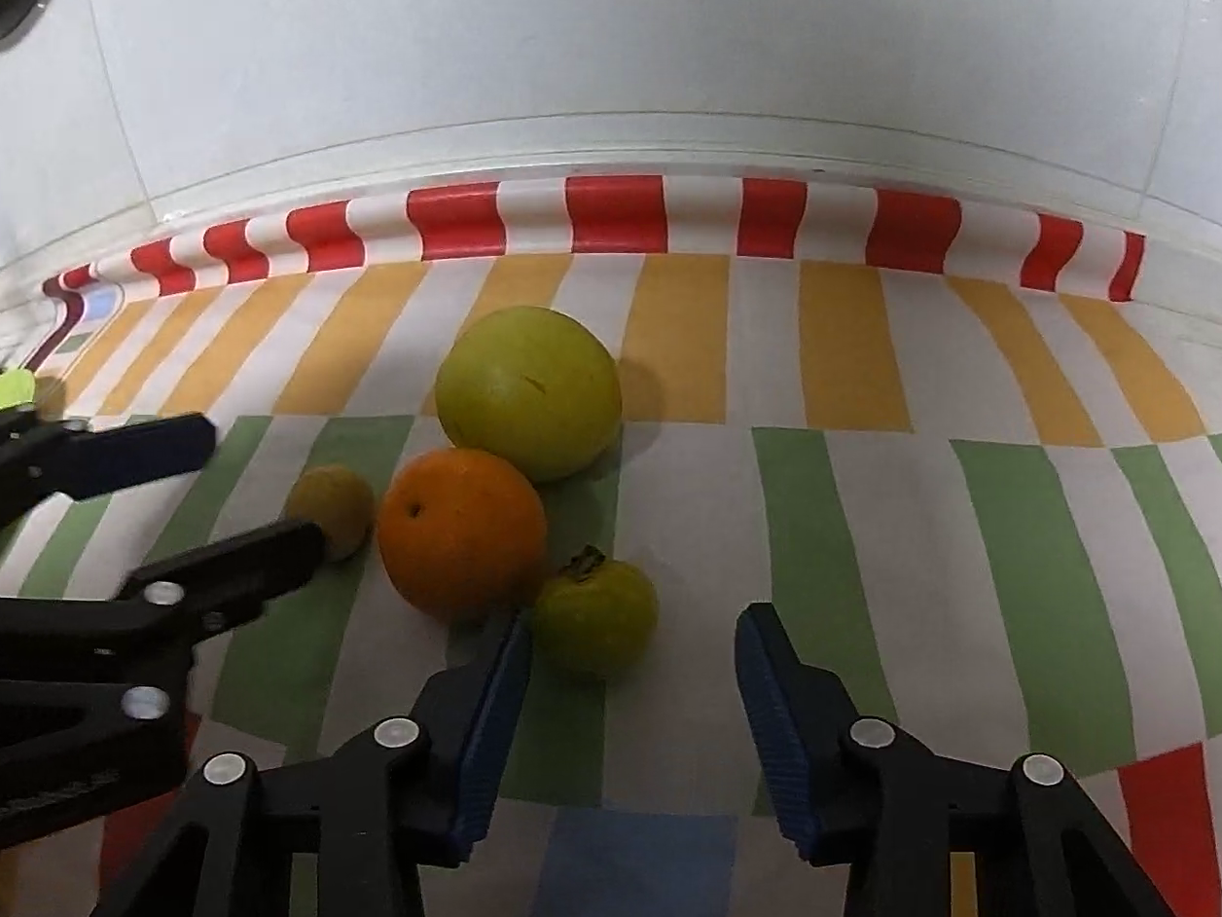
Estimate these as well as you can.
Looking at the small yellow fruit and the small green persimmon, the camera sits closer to the small green persimmon.
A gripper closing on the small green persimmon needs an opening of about 25 millimeters.
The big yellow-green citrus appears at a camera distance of 145 millimeters.
